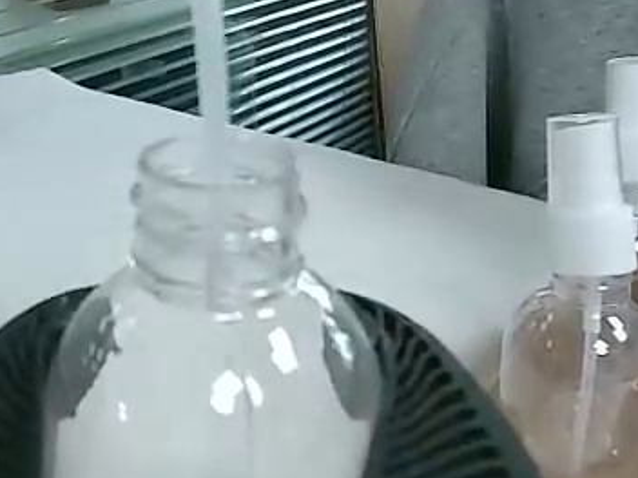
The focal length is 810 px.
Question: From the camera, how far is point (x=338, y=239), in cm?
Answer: The z-distance from the camera to point (x=338, y=239) is 47.5 centimetres.

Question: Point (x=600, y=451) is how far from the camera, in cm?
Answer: Looking through the camera, point (x=600, y=451) is about 23.7 centimetres away.

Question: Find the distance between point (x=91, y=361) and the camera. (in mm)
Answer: The distance from the camera to point (x=91, y=361) is 102 millimetres.

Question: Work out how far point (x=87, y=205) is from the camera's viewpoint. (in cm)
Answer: The distance from the camera to point (x=87, y=205) is 51.1 centimetres.

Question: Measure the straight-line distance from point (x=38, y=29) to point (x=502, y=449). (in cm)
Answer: The distance separating point (x=38, y=29) and point (x=502, y=449) is roughly 82.8 centimetres.

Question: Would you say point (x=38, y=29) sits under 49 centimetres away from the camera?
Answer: No

